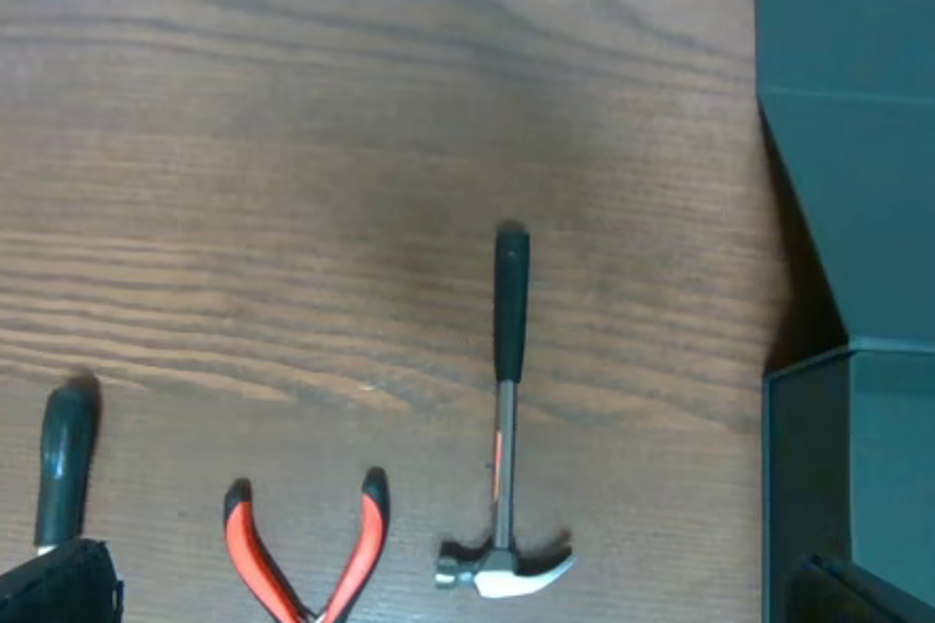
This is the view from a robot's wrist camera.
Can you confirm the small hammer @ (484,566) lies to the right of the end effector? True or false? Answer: True.
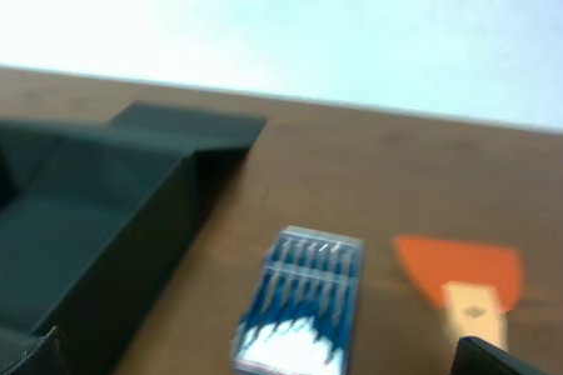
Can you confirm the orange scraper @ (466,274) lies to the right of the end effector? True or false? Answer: True.
